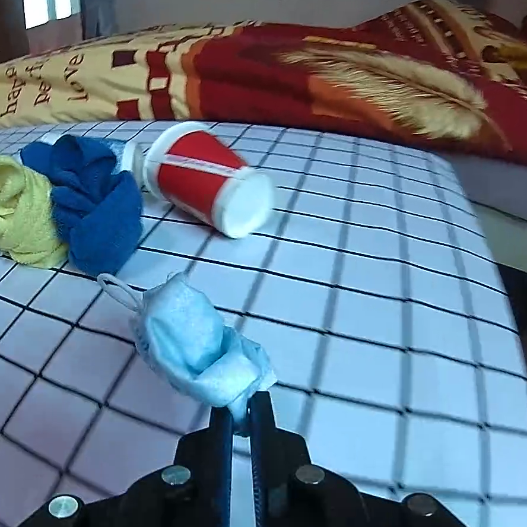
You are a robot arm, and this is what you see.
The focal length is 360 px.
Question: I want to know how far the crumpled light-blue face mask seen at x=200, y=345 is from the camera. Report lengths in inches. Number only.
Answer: 4

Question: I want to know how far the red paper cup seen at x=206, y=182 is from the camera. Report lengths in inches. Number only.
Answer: 9

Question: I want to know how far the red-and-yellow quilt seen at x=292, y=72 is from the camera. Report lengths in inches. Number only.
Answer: 16

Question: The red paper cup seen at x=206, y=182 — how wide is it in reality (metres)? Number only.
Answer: 0.05

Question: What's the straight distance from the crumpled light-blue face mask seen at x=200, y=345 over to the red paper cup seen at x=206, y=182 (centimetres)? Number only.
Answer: 15

